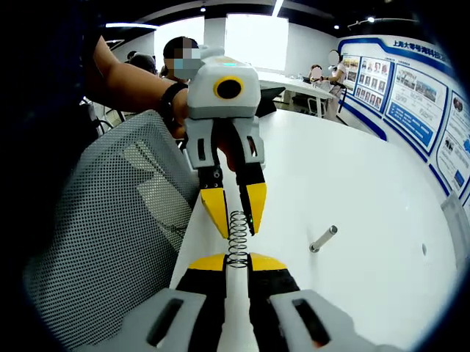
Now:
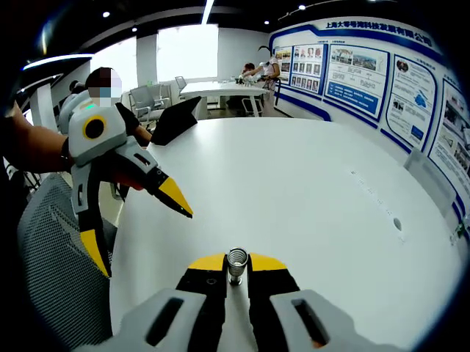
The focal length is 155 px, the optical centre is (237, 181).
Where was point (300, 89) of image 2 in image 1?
[363, 102]
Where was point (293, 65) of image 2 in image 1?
[359, 76]
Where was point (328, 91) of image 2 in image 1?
[389, 111]
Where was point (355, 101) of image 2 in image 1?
[412, 128]
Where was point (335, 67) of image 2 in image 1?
[399, 89]
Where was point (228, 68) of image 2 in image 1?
[296, 65]
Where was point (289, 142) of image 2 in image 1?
[356, 151]
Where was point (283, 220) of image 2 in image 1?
[349, 211]
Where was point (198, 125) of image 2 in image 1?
[276, 114]
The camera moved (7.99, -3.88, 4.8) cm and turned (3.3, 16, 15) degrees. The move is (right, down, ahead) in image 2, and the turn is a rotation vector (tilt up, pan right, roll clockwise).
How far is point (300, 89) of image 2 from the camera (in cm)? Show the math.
Same point in image 1: (363, 102)
Lens distortion: too large to triangulate
Depth by eye: about 271.4 cm
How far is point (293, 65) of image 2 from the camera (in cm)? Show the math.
Same point in image 1: (359, 76)
Lens distortion: too large to triangulate
Depth by eye: about 266.0 cm
